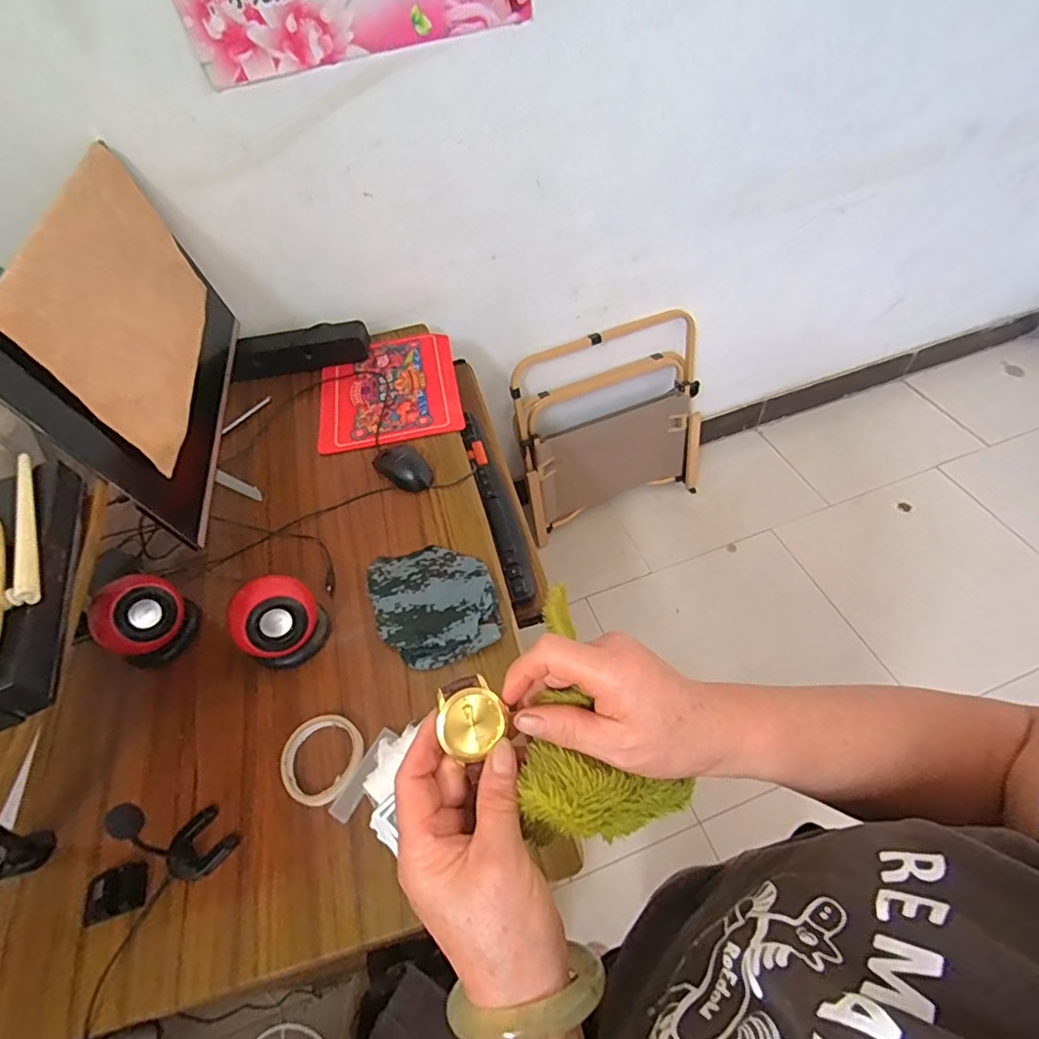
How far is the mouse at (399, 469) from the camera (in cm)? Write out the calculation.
Edges: (382, 450), (429, 489)
True size ~ 10.0 cm
Apparent size = sqrt((429 - 382)**2 + (489 - 450)**2) = 61 px
Focal length ~ 550 px
Depth = focal length * true size / apparent size = 550 * 10.0 / 61 = 90.2 cm
